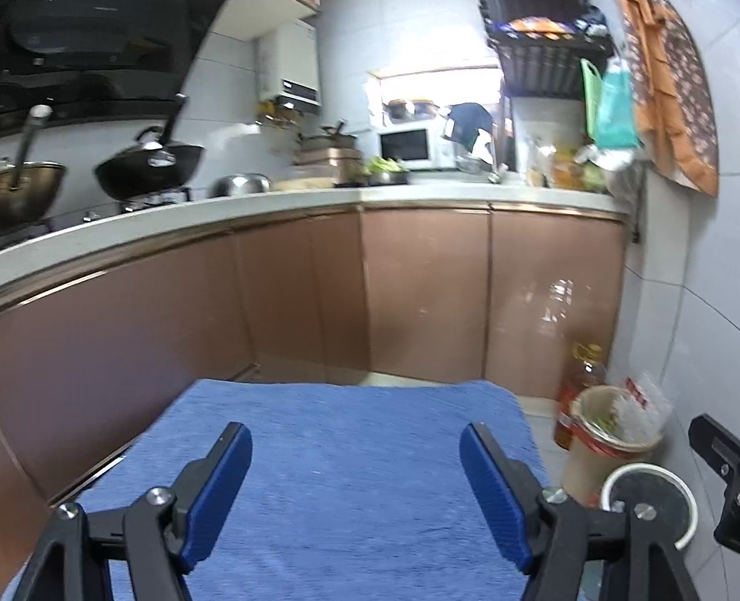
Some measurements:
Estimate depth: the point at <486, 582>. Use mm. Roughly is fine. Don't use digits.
two hundred twenty-two millimetres

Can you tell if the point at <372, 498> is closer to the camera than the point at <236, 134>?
yes

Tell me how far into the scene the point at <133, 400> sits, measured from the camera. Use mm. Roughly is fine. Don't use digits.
four hundred eighty-seven millimetres

